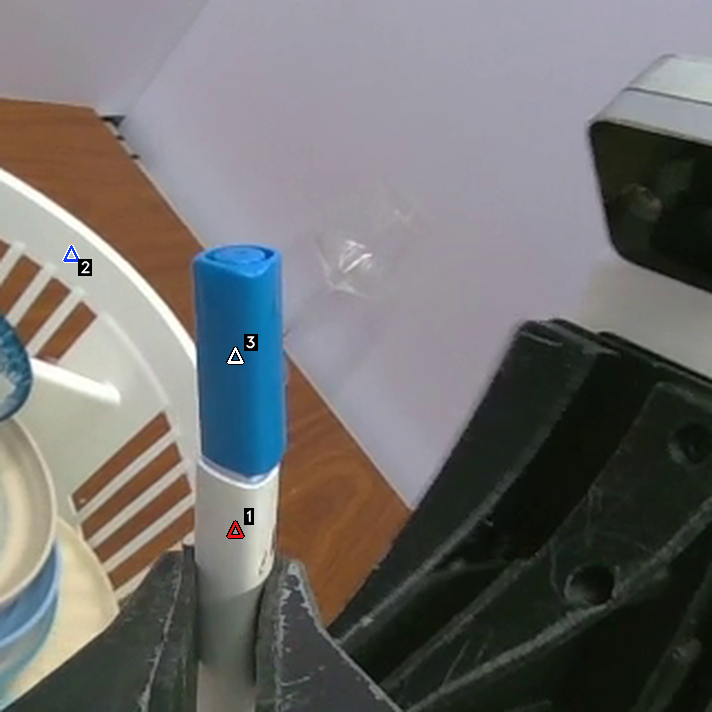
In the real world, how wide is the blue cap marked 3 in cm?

1.1 cm

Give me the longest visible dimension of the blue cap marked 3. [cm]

3.2 cm

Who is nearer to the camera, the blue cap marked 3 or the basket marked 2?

the blue cap

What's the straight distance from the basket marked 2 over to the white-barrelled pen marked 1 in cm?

42.3 cm

